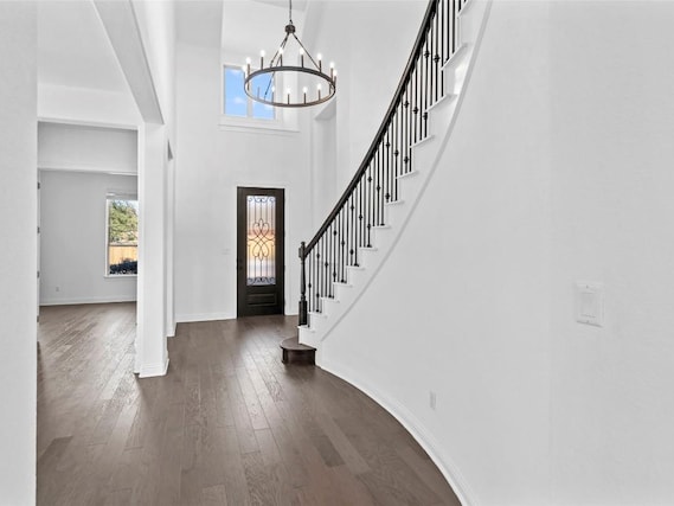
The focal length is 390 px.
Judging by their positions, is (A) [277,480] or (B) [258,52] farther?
(B) [258,52]

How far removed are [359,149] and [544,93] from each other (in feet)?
13.9

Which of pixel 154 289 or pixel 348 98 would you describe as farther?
pixel 348 98

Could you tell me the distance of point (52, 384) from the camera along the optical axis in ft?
11.6

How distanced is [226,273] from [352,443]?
16.0ft

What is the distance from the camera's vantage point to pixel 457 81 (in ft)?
7.18

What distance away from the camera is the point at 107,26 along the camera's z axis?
2104 millimetres

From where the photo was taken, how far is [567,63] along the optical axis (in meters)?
1.36

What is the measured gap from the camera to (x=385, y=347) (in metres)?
3.11

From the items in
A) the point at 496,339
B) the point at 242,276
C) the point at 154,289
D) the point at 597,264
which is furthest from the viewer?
the point at 242,276

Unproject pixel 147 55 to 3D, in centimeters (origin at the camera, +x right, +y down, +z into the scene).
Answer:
(-127, -133, 259)

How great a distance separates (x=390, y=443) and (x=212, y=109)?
243 inches

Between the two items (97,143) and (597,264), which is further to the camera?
(97,143)

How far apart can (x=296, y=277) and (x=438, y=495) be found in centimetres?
545

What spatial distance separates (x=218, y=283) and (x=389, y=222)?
15.1ft

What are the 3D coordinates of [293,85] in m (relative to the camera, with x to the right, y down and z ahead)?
(-0.87, -3.29, 7.72)

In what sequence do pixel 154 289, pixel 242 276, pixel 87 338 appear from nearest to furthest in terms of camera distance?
pixel 154 289 → pixel 87 338 → pixel 242 276

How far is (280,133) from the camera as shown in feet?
23.8

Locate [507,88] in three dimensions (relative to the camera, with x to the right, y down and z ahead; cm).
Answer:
(72, -70, 170)

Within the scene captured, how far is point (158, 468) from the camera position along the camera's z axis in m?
2.23

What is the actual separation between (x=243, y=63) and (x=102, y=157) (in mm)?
3124

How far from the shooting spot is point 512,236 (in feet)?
5.50

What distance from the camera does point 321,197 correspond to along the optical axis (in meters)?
7.22
